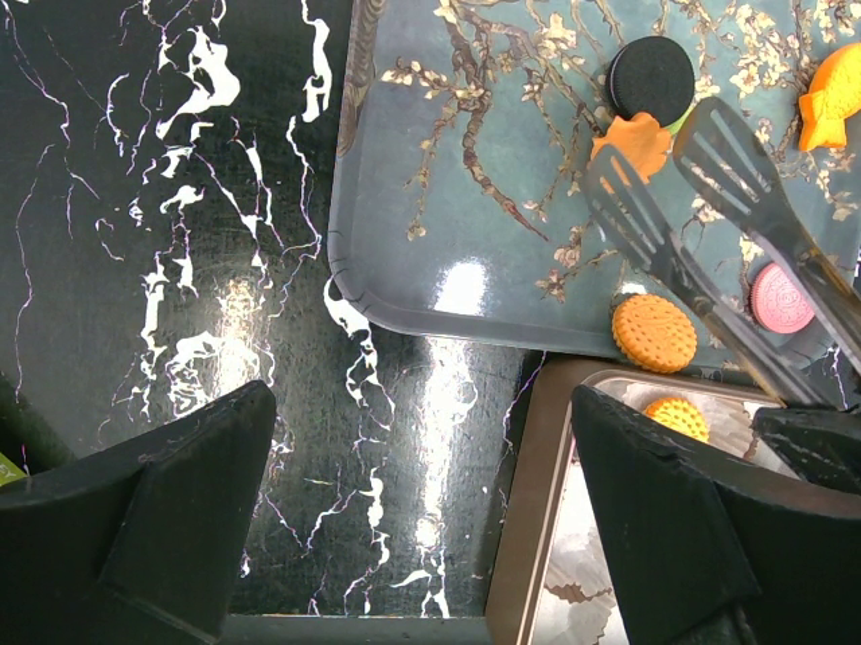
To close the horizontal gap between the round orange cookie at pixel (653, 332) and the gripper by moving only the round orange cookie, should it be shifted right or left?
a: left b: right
a
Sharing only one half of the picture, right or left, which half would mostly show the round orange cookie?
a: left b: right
b
